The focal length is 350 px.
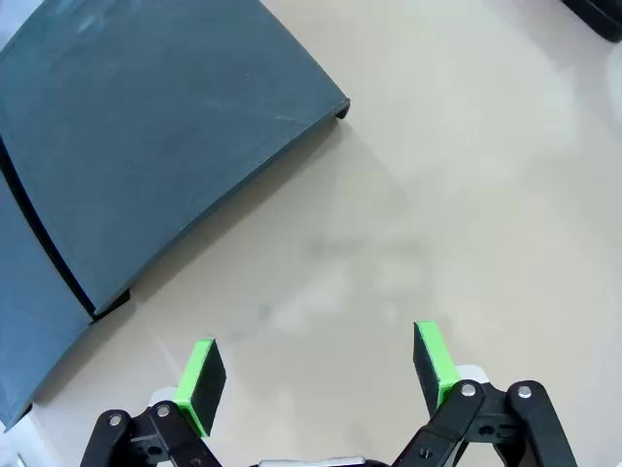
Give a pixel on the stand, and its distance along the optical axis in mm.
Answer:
[147, 127], 194 mm

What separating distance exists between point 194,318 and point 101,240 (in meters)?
0.094

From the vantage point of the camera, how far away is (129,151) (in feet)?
0.641

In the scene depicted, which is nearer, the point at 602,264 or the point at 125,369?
the point at 602,264

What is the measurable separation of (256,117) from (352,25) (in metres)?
0.147

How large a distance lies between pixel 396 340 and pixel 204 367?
15.1 cm

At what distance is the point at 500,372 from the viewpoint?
8.54 inches

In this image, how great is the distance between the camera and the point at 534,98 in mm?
231

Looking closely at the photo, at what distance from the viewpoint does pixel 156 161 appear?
196 mm

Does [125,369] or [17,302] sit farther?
[125,369]

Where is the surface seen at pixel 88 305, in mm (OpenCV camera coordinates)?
(-159, 46, 212)

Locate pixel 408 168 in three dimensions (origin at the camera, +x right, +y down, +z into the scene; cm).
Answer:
(6.8, -5.0, 24.3)

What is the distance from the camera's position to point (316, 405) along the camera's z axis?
236mm

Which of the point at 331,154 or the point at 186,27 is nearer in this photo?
the point at 186,27

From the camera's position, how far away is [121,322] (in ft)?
0.879

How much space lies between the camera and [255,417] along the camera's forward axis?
0.242 meters

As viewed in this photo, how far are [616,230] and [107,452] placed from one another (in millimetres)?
338

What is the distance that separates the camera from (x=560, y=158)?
224 mm
